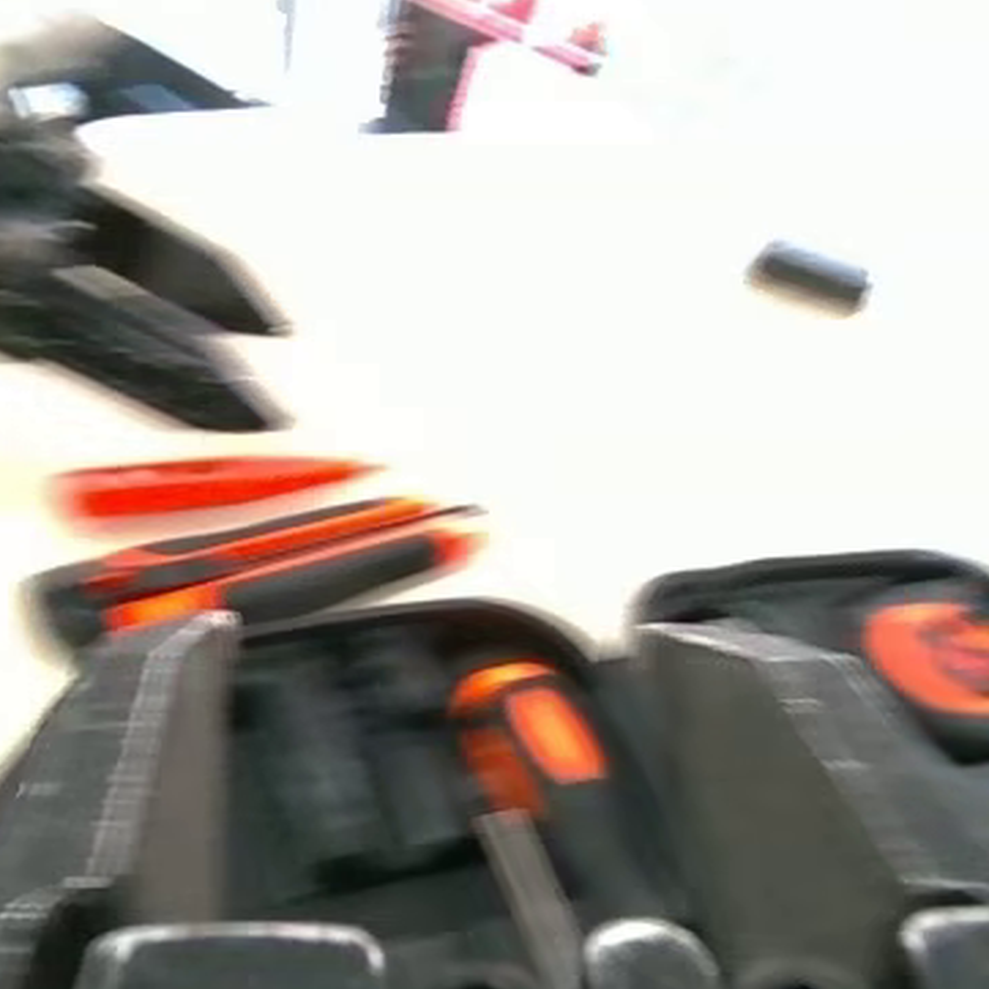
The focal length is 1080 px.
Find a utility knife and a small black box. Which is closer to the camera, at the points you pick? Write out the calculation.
Utility knife: at (258, 572), depth ≈ 30.0 cm
Small black box: at (807, 274), depth ≈ 50.7 cm
Depths: 30.0 < 50.7
Closer to the camera: utility knife
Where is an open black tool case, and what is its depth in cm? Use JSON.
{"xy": [326, 678], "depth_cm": 25.8}
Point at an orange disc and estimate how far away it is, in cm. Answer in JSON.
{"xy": [971, 667], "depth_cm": 27.2}
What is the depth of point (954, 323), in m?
0.509
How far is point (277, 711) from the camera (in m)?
0.248
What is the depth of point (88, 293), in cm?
28.5
